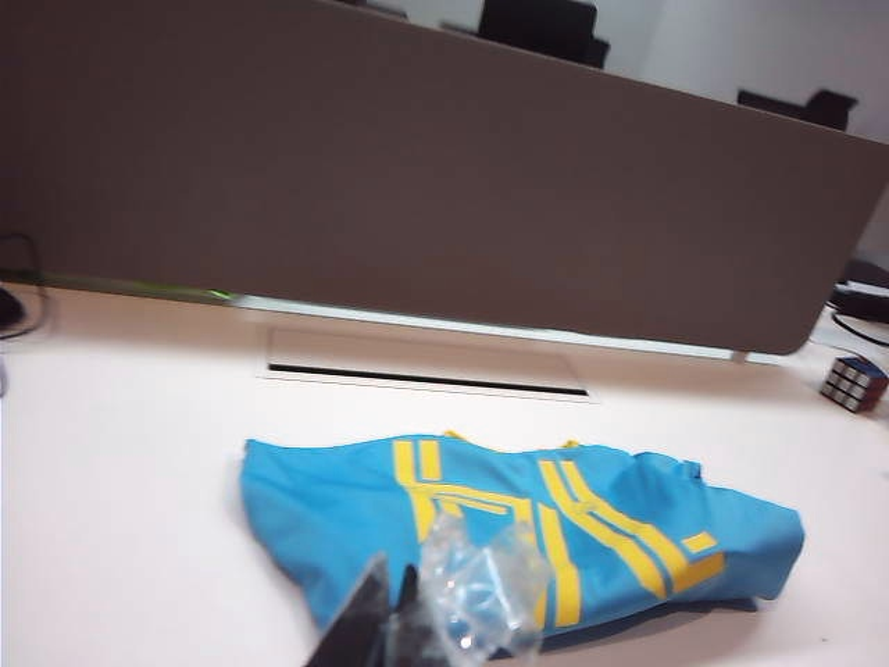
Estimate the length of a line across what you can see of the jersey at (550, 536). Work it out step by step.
Real span ≈ 40.7 cm
Edges: (251, 527), (801, 544)
Span in the image = √((801 - 251)² + (544 - 527)²) = 550 px
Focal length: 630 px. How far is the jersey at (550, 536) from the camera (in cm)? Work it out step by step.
Distance from the camera = focal length × real span / span in the image = 630 × 40.7 / 550 = 46.6 cm
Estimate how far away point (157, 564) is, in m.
0.421
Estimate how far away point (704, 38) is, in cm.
252.5
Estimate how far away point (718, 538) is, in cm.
45.1
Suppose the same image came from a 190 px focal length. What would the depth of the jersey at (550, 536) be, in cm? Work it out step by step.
Distance from the camera = focal length × real span / span in the image = 190 × 40.7 / 550 = 14.1 cm
